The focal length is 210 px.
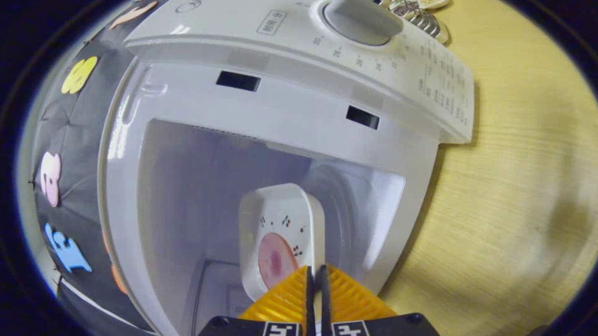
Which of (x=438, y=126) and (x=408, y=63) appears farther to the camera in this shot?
(x=438, y=126)

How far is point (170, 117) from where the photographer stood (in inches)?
3.47

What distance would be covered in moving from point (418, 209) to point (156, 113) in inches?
8.01

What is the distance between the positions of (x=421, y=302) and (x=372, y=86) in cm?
20.5

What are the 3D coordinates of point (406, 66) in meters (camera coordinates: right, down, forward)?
(0.056, -0.065, 0.084)

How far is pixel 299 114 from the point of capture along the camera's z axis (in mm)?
107

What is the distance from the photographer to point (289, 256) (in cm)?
16.9

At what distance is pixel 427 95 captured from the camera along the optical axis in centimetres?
9.1

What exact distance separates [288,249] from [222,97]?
0.503 feet

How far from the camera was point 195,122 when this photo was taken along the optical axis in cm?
9.3

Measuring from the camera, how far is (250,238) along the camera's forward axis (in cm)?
23.1

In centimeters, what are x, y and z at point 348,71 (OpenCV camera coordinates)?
(2.2, -5.1, 8.1)

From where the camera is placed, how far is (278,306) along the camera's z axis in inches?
3.06

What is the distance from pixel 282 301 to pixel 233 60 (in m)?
0.142

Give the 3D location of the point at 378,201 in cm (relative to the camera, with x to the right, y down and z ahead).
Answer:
(6.9, 3.2, 16.3)

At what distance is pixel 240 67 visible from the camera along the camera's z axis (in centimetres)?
9.1

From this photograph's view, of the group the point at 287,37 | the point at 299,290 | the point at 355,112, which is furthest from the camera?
the point at 355,112

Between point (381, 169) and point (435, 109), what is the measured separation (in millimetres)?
59

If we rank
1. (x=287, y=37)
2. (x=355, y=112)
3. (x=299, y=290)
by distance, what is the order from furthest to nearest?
(x=355, y=112)
(x=299, y=290)
(x=287, y=37)

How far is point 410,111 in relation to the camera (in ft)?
0.336

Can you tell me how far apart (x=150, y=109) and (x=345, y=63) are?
103 mm

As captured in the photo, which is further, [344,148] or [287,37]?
[344,148]

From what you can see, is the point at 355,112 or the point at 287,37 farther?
the point at 355,112
